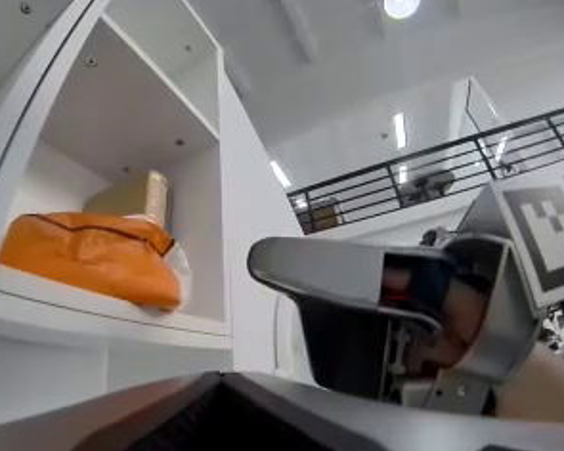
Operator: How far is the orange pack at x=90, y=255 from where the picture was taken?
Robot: In camera coordinates, the orange pack at x=90, y=255 has a depth of 18.3 cm.
